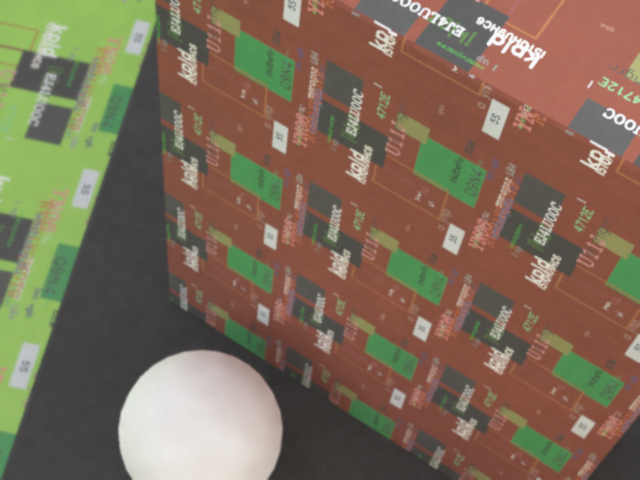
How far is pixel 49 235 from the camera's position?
1241mm

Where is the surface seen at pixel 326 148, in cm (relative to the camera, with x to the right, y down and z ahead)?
(0.2, -2.5, 34.7)

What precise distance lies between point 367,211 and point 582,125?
0.295 ft

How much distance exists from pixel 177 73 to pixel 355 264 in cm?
8.0

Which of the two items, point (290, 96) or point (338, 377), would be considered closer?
point (290, 96)

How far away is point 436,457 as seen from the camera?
0.463 meters

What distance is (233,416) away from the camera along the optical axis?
418 mm

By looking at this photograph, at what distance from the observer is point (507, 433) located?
1.362 ft

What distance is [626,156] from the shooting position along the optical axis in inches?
11.08

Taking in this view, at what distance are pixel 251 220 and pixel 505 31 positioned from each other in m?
0.134

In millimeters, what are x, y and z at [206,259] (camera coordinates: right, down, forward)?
(-40, 7, 448)

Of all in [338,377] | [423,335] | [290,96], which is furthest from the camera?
[338,377]

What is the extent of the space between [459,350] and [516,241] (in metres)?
0.072

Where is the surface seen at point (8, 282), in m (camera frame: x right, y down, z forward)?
(-0.299, 0.041, 1.213)

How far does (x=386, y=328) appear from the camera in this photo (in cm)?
40.8

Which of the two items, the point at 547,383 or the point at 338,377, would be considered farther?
the point at 338,377

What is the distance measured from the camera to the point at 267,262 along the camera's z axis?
422 millimetres

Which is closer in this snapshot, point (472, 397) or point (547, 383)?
point (547, 383)

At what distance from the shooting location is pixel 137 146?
1.744ft

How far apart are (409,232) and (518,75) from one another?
0.077 metres

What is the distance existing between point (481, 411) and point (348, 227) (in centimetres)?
8.5

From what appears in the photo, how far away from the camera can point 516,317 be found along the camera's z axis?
357 mm

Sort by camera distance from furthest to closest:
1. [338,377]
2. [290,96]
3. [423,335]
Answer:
[338,377] > [423,335] > [290,96]
